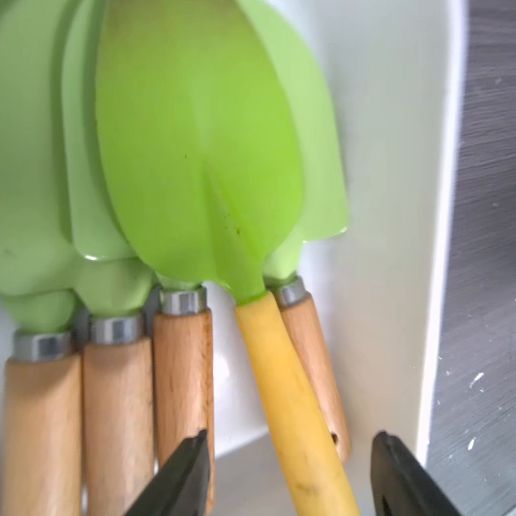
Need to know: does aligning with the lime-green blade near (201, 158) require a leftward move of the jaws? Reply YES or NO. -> YES
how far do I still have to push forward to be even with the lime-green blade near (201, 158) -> The remaining forward travel before the fingers are even with the lime-green blade near (201, 158) is 5.0 centimeters.
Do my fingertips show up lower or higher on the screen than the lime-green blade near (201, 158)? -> In the shot, the fingertips appear lower than the lime-green blade near (201, 158).
